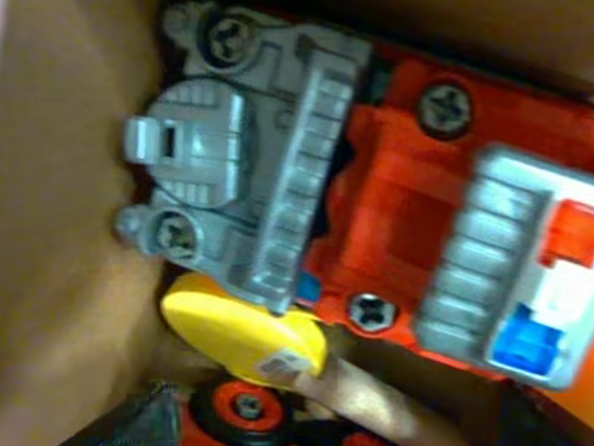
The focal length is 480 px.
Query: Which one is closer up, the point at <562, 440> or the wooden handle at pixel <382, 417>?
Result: The point at <562, 440>.
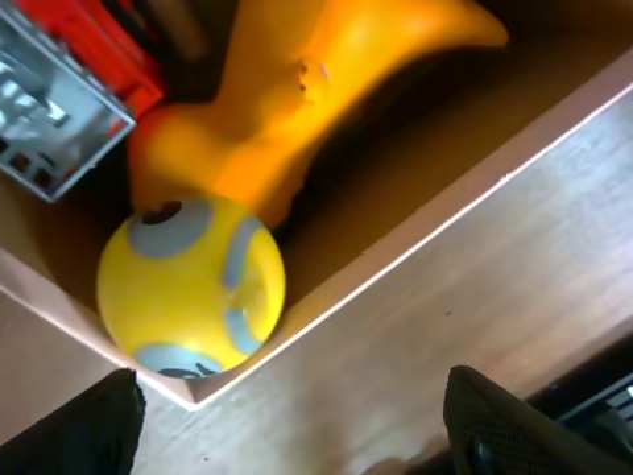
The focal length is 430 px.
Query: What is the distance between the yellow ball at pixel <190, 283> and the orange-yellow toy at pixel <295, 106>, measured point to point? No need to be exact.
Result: 6 cm.
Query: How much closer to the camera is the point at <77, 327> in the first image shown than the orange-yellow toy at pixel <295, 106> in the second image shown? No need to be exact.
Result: 3 cm.
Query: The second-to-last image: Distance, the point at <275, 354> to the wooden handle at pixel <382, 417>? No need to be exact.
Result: 4 cm.
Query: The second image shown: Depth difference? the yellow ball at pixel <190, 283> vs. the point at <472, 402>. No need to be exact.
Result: 3 cm.
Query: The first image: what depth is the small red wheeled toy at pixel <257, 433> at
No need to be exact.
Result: 14 cm.
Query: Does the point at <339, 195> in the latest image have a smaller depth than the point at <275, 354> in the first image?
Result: No.
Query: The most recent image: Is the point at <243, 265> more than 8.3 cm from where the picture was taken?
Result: Yes.
